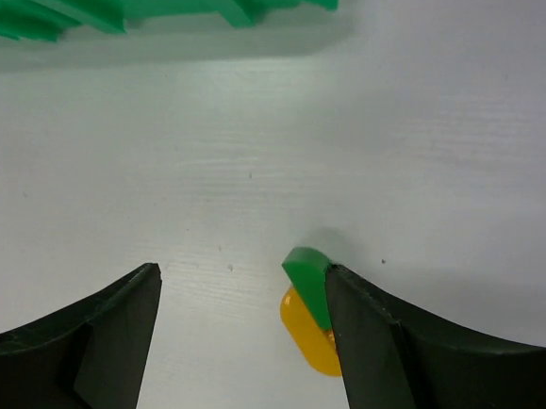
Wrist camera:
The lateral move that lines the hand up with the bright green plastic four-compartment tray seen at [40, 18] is 0.13 meters to the left.
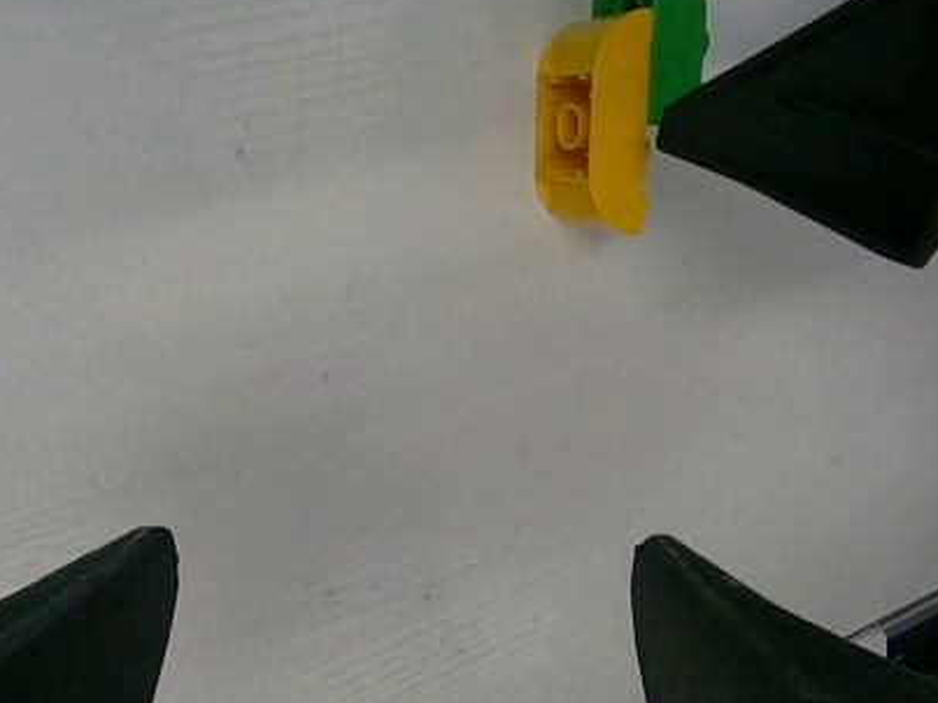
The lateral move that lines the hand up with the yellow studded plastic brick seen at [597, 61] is 0.05 meters to the right.
